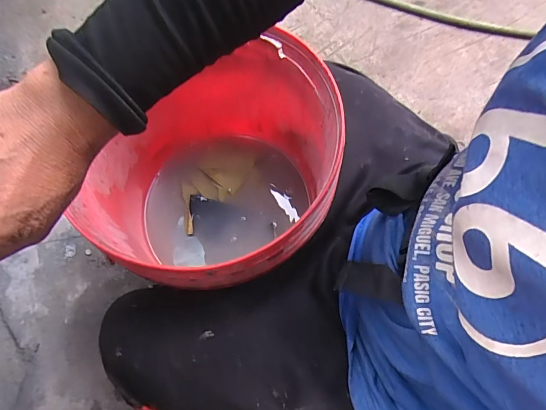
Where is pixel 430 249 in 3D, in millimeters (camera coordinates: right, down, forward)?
(108, 31, 261)

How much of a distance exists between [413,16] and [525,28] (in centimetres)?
26.9

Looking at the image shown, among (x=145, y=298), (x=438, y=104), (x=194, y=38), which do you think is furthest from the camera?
(x=438, y=104)

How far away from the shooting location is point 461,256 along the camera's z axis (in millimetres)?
226

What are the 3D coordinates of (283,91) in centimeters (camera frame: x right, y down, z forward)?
(1.5, -15.8, 53.1)

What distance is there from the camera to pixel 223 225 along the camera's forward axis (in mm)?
626

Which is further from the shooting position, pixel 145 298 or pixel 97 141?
pixel 145 298

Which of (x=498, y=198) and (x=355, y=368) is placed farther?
(x=355, y=368)

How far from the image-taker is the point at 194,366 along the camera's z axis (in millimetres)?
389

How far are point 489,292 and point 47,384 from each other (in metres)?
0.709

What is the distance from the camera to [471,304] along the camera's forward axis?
8.43 inches

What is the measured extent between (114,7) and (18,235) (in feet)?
0.461

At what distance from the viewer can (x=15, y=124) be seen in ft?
0.717

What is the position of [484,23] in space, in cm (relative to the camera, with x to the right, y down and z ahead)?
(51.4, -44.2, 91.6)

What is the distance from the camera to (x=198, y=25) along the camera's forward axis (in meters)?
0.230

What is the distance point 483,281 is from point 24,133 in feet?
0.884

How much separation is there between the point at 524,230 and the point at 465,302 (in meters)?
0.060

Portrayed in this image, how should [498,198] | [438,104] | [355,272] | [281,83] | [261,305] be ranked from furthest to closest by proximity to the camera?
1. [438,104]
2. [281,83]
3. [261,305]
4. [355,272]
5. [498,198]

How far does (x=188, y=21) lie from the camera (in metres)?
0.226

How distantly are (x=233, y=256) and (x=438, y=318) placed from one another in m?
0.408

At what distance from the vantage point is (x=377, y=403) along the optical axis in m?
0.348

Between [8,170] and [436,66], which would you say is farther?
[436,66]

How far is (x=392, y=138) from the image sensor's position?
0.488 metres
